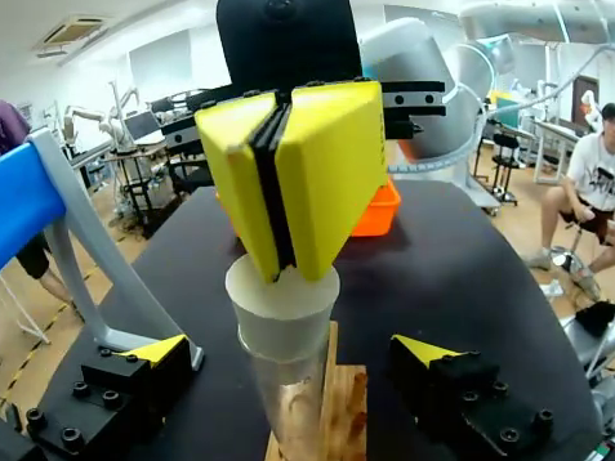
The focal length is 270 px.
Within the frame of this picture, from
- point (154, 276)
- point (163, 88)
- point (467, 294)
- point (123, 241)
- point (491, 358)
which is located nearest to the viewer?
point (491, 358)

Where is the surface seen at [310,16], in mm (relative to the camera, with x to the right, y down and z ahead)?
(3, -100, 99)

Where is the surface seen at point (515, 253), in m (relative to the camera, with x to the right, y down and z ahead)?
(0.369, 0.036, 0.382)

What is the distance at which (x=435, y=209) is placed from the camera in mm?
523

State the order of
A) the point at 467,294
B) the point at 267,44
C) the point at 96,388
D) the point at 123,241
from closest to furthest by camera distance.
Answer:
1. the point at 96,388
2. the point at 267,44
3. the point at 467,294
4. the point at 123,241

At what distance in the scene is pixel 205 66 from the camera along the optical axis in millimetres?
4413

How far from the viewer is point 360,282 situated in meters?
0.363

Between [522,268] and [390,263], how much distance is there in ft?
0.788

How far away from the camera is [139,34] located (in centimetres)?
323.1

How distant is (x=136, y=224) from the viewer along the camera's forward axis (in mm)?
2226

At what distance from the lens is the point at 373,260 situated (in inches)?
15.73

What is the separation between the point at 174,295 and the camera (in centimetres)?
35.4

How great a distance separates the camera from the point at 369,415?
206 mm

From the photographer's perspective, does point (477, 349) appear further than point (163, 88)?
No

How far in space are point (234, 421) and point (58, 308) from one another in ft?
6.714

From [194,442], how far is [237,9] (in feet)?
1.064

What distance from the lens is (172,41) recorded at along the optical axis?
4074mm

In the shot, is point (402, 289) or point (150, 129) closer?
point (402, 289)

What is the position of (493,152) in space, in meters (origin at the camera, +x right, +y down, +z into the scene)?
(3.033, -1.279, 3.579)

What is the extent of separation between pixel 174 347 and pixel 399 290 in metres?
0.313

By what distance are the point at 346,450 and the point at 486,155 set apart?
175.40 inches

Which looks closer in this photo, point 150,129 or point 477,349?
point 477,349

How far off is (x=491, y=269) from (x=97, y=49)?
18.709 feet
